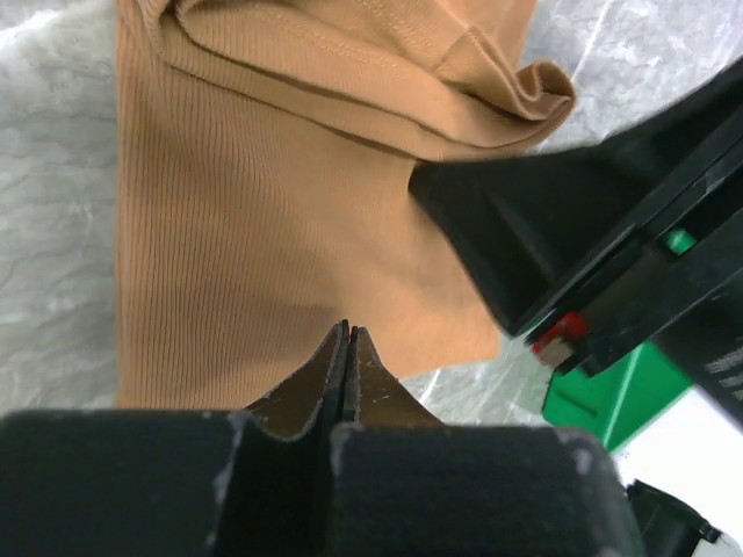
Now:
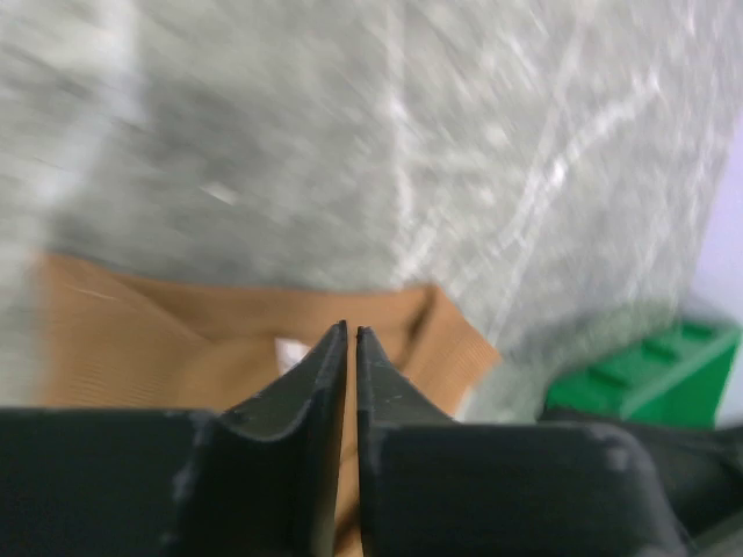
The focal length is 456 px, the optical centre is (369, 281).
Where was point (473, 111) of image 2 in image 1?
out of view
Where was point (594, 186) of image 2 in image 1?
out of view
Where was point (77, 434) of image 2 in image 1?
on the gripper
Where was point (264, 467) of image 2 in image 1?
on the gripper
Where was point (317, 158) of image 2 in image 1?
out of view
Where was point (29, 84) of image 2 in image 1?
out of view
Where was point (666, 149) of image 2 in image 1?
out of view
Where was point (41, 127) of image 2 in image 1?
out of view
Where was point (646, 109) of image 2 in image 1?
out of view
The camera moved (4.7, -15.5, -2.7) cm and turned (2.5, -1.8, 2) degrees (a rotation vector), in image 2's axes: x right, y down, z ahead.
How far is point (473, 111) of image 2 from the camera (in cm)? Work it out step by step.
Same point in image 1: out of view, so can't triangulate
Depth by eye ≈ 23.8 cm
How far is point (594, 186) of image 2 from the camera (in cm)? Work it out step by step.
Same point in image 1: out of view, so can't triangulate
Depth by eye ≈ 34.3 cm
